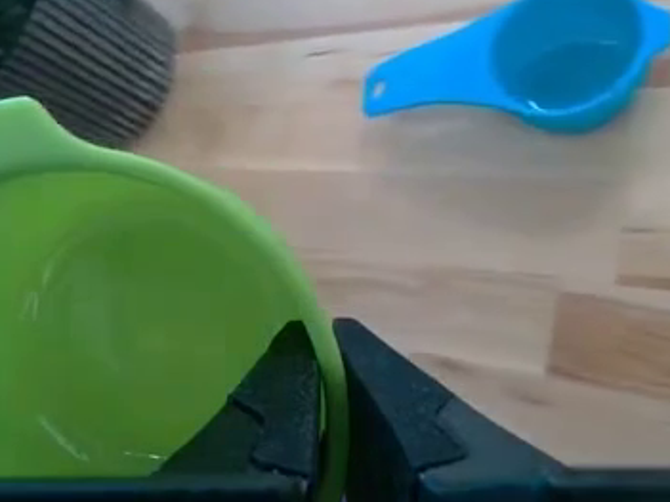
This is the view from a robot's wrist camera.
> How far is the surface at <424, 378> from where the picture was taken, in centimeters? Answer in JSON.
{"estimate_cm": 8}
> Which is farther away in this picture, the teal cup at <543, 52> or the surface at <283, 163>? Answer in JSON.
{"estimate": "surface at <283, 163>"}
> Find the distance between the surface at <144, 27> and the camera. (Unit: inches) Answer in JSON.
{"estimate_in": 16}
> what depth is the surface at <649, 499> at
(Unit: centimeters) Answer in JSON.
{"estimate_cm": 4}
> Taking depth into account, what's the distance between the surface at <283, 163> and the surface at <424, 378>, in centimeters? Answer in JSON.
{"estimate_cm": 31}
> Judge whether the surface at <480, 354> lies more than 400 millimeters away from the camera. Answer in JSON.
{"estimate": false}
